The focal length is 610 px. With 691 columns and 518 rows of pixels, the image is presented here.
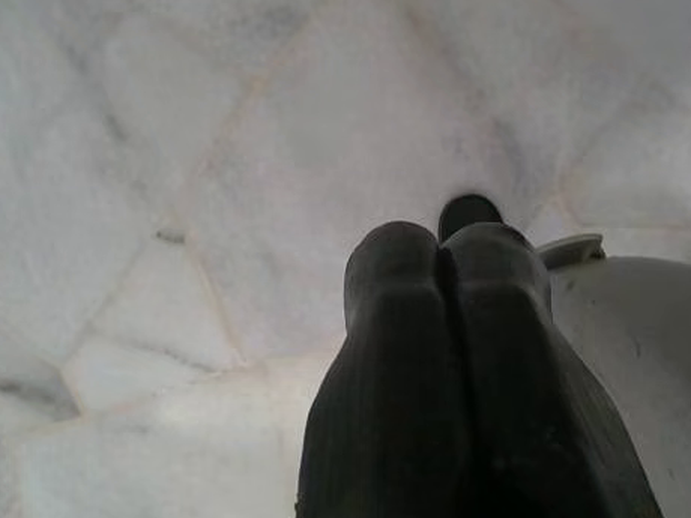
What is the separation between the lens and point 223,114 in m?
0.614

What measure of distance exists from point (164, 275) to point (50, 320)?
140mm

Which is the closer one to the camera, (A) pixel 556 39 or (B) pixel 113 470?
(A) pixel 556 39

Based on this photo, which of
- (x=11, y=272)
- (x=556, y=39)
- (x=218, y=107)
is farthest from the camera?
(x=11, y=272)

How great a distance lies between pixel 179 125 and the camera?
62.3 centimetres

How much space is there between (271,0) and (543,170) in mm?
313

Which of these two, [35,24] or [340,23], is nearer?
[340,23]

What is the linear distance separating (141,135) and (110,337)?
218 mm

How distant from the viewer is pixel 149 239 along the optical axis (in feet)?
2.130

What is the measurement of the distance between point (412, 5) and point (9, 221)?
47.8cm

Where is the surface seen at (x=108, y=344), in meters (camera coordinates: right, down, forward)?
(-0.252, 0.091, 0.676)

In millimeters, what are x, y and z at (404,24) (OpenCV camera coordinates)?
(57, -226, 570)

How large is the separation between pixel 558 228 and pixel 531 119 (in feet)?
0.362

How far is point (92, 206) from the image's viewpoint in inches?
25.75

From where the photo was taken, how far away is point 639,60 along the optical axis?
544 millimetres

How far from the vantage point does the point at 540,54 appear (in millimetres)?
556

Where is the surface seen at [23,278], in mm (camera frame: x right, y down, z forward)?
(-344, 20, 680)

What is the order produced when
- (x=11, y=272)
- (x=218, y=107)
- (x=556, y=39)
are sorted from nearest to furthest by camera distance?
(x=556, y=39)
(x=218, y=107)
(x=11, y=272)

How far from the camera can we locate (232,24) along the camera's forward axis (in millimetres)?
596

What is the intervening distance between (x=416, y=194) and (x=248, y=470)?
34.9 centimetres

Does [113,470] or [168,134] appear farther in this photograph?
[113,470]

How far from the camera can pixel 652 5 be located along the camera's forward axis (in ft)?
1.750

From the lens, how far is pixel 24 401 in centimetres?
70.2
